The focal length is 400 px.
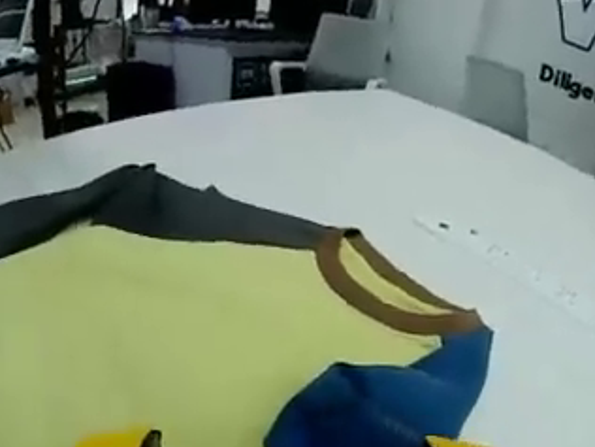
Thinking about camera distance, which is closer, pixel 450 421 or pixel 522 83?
pixel 450 421

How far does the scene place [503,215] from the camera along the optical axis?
429 mm

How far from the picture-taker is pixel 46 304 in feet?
0.714

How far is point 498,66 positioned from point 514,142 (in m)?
1.149

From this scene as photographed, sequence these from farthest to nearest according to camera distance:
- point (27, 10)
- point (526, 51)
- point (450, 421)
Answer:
point (526, 51)
point (27, 10)
point (450, 421)

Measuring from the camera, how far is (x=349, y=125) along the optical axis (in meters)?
0.649

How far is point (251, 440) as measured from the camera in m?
0.165

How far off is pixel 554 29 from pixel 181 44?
2240mm

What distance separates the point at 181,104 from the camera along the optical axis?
229.4 centimetres

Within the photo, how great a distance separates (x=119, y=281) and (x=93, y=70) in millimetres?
4228

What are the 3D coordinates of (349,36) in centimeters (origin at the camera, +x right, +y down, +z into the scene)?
(29.9, -106.0, 206.5)

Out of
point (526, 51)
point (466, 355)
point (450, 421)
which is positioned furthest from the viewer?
point (526, 51)

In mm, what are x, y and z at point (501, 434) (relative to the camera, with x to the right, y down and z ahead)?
(118, 116, 181)

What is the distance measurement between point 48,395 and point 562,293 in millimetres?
405

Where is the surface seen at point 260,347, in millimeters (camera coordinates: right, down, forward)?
(-21, 71, 218)

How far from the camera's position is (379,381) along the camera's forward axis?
0.178 metres

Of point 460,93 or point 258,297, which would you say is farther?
point 460,93

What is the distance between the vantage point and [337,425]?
0.507 ft

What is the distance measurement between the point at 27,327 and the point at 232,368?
0.135m

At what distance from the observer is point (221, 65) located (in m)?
1.981

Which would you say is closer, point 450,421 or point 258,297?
point 450,421

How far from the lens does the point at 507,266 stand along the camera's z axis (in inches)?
13.12

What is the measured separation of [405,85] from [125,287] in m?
2.381
